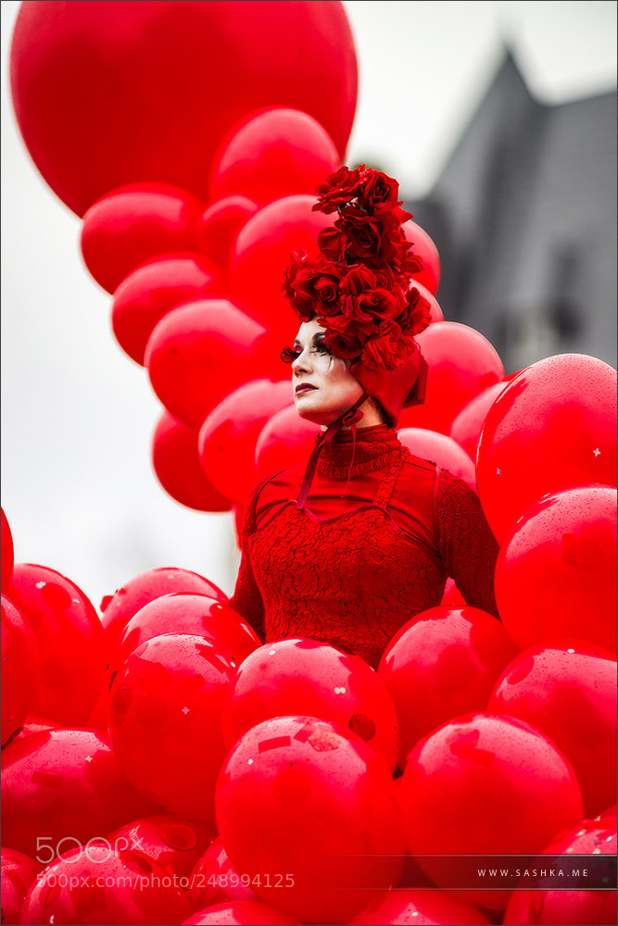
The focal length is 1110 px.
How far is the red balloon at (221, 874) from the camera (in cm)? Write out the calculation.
Edges: (218, 837), (250, 899)
True span ≈ 10.3 cm
Apparent span = sqrt((250 - 218)^2 + (899 - 837)^2) = 70 px
Depth = focal length * true span / apparent span = 1110 * 10.3 / 70 = 163.3 cm
